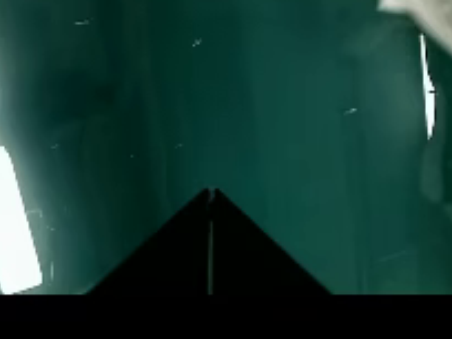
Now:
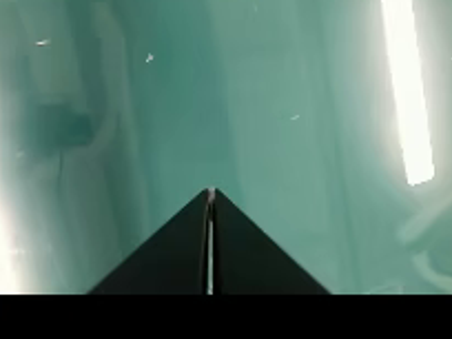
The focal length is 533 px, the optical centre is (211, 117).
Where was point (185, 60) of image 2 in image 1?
[234, 49]
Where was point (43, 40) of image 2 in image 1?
[82, 24]
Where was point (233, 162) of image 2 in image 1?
[281, 160]
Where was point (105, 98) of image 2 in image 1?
[147, 89]
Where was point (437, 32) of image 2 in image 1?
out of view
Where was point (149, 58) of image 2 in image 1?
[196, 46]
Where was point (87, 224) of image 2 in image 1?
[124, 222]
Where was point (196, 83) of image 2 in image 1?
[245, 73]
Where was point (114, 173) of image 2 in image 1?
[154, 169]
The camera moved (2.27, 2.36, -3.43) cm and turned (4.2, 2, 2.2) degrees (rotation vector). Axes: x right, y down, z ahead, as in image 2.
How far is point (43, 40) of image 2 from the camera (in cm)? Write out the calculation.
Same point in image 1: (82, 24)
Lens distortion: small
With the camera's turn undone = (82, 24) rotated by (-4.2, -2, -2.2) degrees = (61, 69)
Disparity in y = 69 - 40 = 29 px
Pixels from centre = 69 - 117 = -48 px
Depth = (focal length * move down - pixels from centre * move ahead) / disparity = (533 * 2.36 - (-48) * (-3.43)) / 29 = (1257.88 - 164.64) / 29 = 1093.24 / 29 = 37.7 cm
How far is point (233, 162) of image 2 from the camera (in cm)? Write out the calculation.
Same point in image 1: (281, 160)
Lens distortion: small
With the camera's turn undone = (281, 160) rotated by (-4.2, -2, -2.2) degrees = (265, 197)
Disparity in y = 197 - 162 = 35 px
Pixels from centre = 197 - 117 = 80 px
Depth = (focal length * move down - pixels from centre * move ahead) / disparity = (533 * 2.36 - 80 * (-3.43)) / 35 = (1257.88 - (-274.4)) / 35 = 1532.28 / 35 = 43.8 cm
